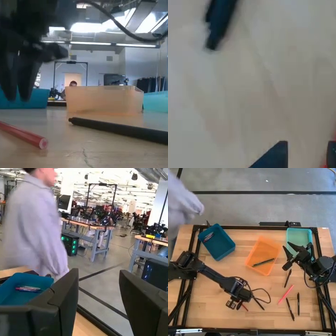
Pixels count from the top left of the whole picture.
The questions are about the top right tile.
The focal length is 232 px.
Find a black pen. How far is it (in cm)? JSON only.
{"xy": [222, 14], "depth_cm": 12.0}
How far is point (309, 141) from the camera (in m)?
0.136
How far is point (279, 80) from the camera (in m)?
0.128
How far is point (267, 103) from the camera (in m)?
0.131
